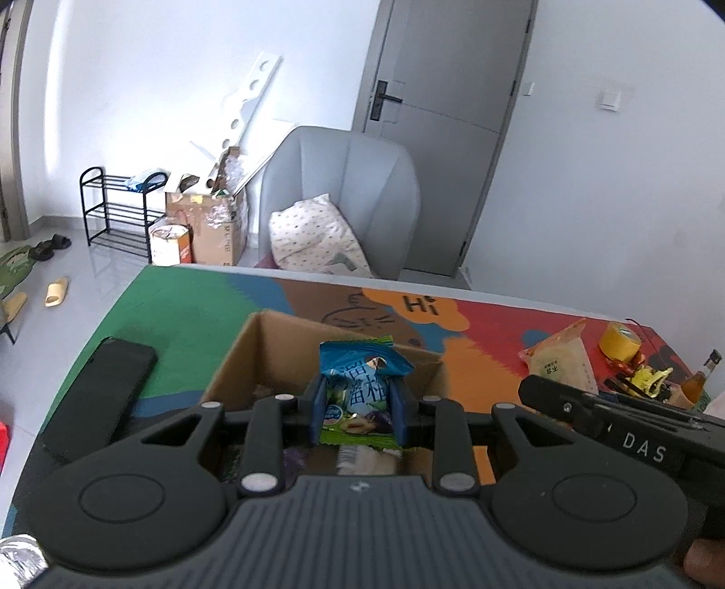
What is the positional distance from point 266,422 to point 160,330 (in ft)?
1.14

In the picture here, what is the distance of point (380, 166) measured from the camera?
983 millimetres

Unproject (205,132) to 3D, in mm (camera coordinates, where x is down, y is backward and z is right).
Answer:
(-973, -1595, -873)

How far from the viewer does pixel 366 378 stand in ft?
0.47

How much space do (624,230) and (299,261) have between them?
107.6 centimetres

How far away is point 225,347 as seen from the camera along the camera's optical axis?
1.191 feet

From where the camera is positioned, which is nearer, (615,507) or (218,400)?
(615,507)

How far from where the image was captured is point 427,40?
1390 mm

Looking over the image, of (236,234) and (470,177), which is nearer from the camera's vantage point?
(236,234)

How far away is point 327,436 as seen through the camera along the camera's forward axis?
5.34 inches

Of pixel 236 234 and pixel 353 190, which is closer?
pixel 353 190

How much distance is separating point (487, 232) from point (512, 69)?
3.384ft

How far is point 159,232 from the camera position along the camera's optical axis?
4.931 ft

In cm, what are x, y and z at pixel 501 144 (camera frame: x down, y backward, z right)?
(-94.8, -172.5, 84.5)

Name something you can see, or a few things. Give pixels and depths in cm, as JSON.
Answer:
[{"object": "grey armchair", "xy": [348, 190], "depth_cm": 101.6}, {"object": "desk mat", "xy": [181, 307], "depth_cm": 40.0}, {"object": "cardboard box", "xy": [272, 357], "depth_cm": 28.2}, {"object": "blue-green snack packet", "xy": [360, 394], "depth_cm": 13.9}]

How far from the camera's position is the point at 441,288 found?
1.876 feet

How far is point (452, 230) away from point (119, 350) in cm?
202.3

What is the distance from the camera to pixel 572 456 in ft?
0.20
